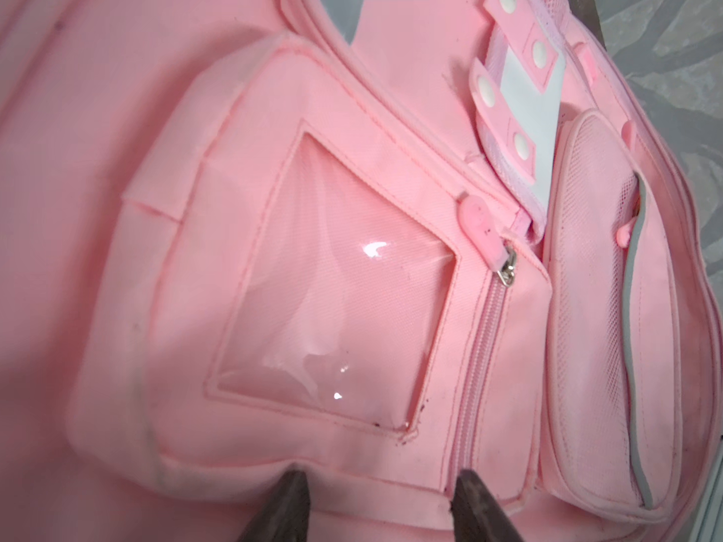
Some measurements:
Where does the small front-pocket zipper at pixel 499,256 sit relative to the end effector, in its frame, along all three axes, in mm? 50 millimeters to the right, 39 millimeters up, 70 millimeters forward
Which direction, left or right, aligns the end effector with the grey reflective strip at pixel 642,210? right
Work out how far left or right the pink fabric at pixel 167,171 is from the claw. In mm, please. 46 millimeters to the left
camera to the pink fabric at pixel 167,171 distance pls
In mm, please. 72 millimeters
how far up or down should you move the gripper, in its own frame, to line up on the grey reflective strip at pixel 642,210, in mm? 37 millimeters up
Tool tip moves 80 millimeters along its heading. Still short of the grey reflective strip at pixel 642,210 afterwards? True or false? true
